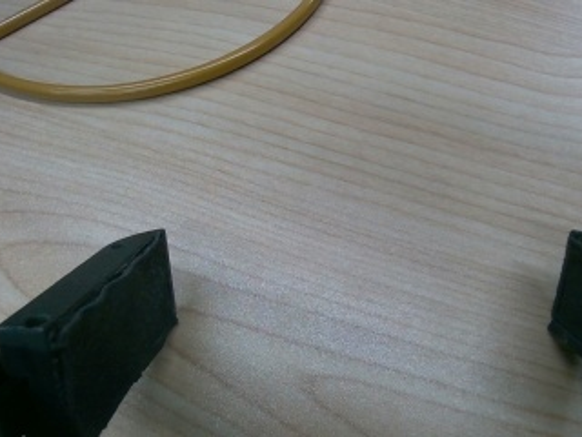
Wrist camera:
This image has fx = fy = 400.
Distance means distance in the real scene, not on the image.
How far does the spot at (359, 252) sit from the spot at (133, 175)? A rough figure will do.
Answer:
3 inches.
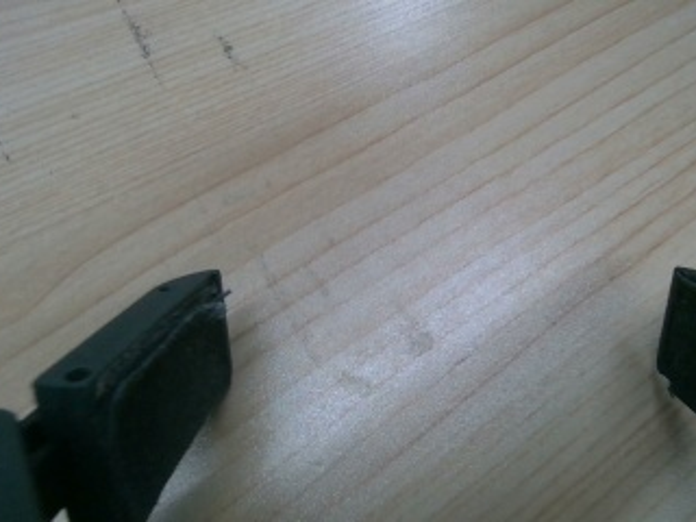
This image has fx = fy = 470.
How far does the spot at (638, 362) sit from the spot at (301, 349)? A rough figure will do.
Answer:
3 inches.
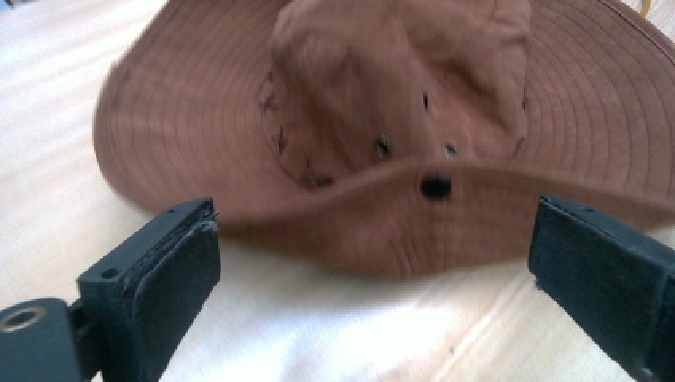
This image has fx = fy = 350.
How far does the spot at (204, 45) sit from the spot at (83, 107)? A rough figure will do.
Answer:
5 inches.
